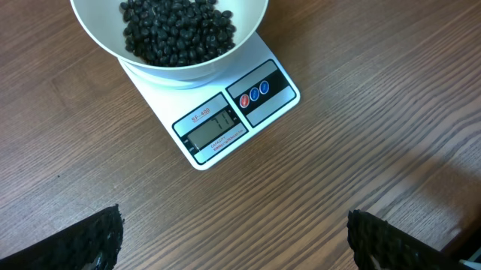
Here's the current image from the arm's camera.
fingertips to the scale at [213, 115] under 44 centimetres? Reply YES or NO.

YES.

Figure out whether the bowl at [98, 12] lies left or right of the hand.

Left.

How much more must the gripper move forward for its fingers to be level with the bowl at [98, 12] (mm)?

174 millimetres.

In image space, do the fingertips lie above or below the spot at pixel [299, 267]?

Above.

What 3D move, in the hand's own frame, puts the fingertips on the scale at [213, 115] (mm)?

31 millimetres to the left, 27 millimetres down, 184 millimetres forward.

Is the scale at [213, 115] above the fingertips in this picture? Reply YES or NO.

YES.

